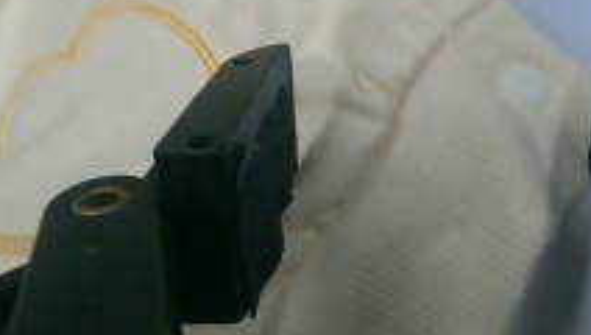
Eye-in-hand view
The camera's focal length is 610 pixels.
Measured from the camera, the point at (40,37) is 15.7 cm away.
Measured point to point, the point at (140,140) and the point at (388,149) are 5.3 cm apart.
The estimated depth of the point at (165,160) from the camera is 7.5 cm.
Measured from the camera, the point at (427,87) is 10.3 cm away.
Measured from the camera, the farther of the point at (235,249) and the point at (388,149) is the point at (388,149).
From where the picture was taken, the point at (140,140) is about 12.8 cm away.
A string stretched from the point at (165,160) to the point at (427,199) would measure 4.3 cm.
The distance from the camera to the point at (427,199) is 9.8 cm.
